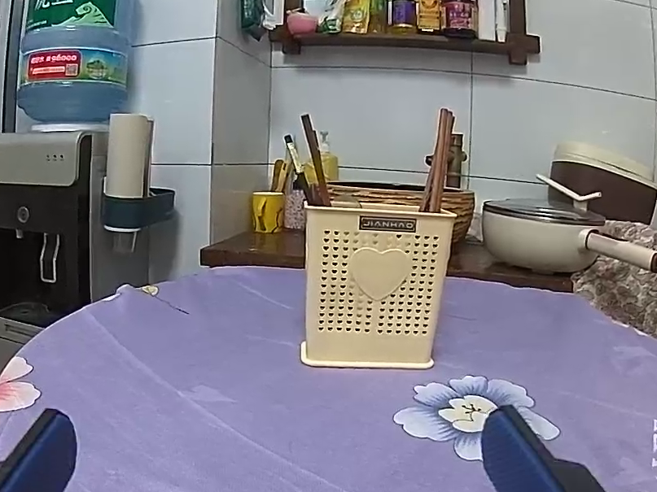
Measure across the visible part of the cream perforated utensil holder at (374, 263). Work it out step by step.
True size: about 12.9 cm
Edges: (306, 284), (442, 288)
Apparent size = sqrt((442 - 306)^2 + (288 - 284)^2) = 136 px
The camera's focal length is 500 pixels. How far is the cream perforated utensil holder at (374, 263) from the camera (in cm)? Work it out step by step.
Depth = focal length * true size / apparent size = 500 * 12.9 / 136 = 47.4 cm
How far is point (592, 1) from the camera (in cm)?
109.5
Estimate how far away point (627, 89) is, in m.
1.12
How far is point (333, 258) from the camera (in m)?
0.45
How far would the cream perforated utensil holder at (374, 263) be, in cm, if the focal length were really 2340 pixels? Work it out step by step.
Depth = focal length * true size / apparent size = 2340 * 12.9 / 136 = 222.0 cm
